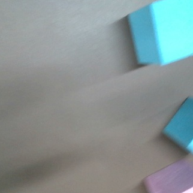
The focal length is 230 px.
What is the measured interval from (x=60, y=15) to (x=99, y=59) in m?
0.065

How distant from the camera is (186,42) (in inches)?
9.32

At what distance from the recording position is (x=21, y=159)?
0.917 ft

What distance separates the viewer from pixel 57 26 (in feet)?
0.866

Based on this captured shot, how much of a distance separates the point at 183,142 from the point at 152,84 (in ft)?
0.267

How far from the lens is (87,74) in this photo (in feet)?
0.919

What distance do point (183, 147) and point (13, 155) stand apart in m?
0.231

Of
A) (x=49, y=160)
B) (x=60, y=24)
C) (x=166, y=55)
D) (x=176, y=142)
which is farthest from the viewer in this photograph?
(x=176, y=142)

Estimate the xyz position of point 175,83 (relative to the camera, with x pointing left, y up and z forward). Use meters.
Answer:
(-0.104, 0.017, 0.308)

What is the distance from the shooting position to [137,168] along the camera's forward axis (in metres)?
0.317

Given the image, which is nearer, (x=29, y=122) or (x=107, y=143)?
(x=29, y=122)

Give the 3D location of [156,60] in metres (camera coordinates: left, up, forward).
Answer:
(-0.062, 0.037, 0.244)

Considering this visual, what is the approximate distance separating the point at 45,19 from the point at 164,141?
8.57 inches

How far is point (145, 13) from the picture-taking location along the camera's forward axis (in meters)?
0.236

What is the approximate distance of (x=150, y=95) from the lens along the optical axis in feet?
0.992

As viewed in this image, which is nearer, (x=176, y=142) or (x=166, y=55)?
(x=166, y=55)

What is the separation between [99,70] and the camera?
0.283m
